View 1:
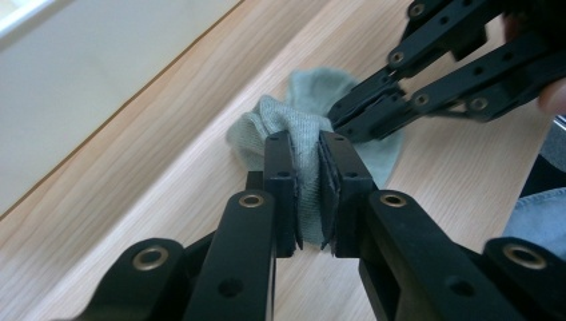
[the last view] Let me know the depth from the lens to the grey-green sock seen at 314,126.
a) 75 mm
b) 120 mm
b)
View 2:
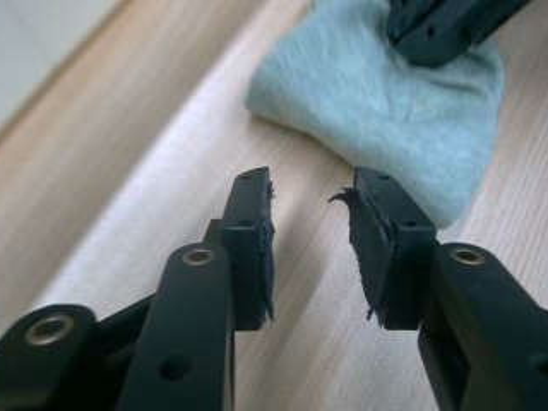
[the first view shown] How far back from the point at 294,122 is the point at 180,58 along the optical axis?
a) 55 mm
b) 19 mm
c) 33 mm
a)
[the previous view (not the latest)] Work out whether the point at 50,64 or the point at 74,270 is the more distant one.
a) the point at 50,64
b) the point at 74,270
b)
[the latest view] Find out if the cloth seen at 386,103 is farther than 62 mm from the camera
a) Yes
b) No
a)
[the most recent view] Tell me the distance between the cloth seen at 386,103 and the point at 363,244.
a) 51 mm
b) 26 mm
a)
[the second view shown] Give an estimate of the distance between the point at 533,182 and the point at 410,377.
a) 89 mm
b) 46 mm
a)
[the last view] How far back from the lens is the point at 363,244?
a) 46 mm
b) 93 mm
b)
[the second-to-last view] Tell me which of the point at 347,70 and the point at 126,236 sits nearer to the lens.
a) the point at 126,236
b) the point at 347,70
a)
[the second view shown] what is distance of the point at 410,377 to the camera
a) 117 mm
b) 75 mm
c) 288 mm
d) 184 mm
a)
